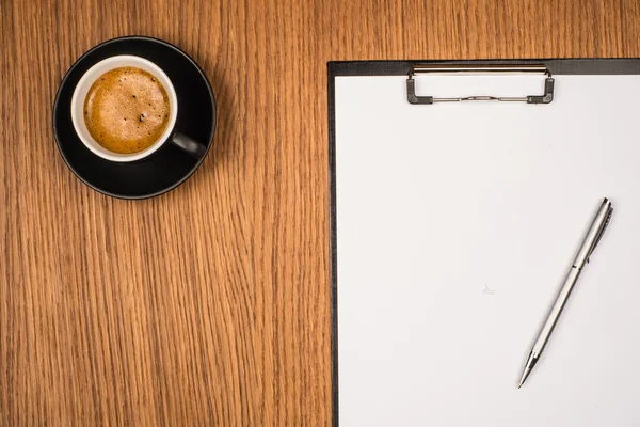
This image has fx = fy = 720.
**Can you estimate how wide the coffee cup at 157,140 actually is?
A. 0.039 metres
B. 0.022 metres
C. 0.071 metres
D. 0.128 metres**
C. 0.071 metres

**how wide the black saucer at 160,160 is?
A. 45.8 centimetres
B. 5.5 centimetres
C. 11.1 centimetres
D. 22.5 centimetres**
C. 11.1 centimetres

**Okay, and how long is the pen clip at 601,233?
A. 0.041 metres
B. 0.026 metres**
A. 0.041 metres

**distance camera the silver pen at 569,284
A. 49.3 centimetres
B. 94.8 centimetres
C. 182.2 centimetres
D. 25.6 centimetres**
A. 49.3 centimetres

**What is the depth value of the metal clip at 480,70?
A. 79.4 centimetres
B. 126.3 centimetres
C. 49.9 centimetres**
C. 49.9 centimetres

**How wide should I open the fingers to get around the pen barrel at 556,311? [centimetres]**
0.7 centimetres

